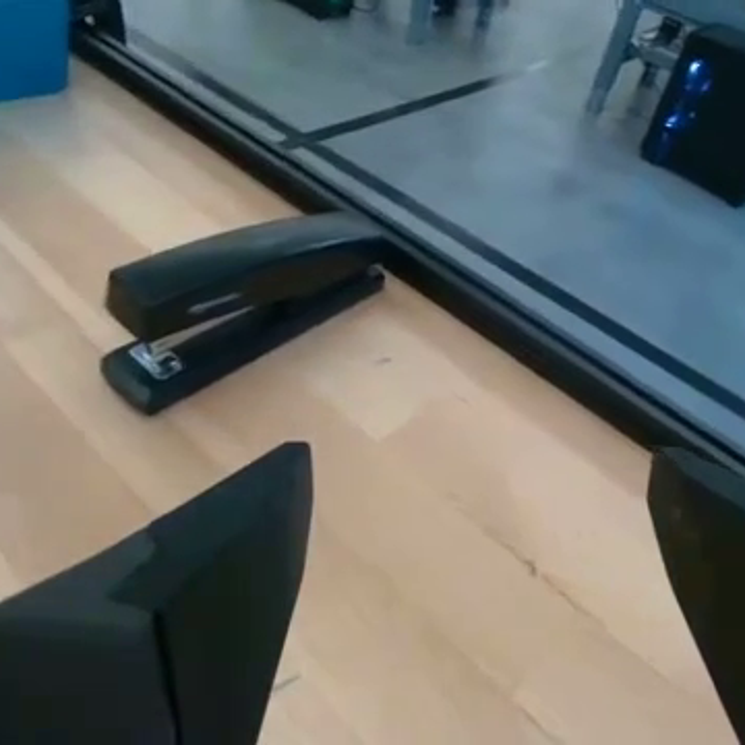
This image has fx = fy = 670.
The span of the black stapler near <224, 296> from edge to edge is 6 cm.
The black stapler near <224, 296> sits 29 cm from the camera.
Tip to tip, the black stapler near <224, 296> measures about 15 cm.
